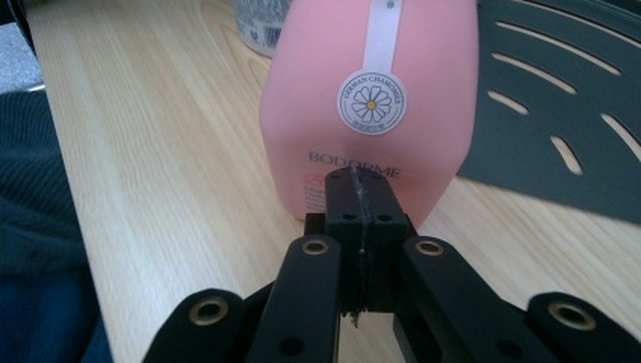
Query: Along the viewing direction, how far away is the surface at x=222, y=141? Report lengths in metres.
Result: 0.187
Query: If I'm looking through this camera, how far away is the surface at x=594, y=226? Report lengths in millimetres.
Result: 157
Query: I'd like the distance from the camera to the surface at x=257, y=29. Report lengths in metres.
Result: 0.212
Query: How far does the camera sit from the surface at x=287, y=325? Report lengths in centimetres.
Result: 5.2
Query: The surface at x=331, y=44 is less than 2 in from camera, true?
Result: nope
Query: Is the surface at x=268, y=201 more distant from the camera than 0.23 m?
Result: nope
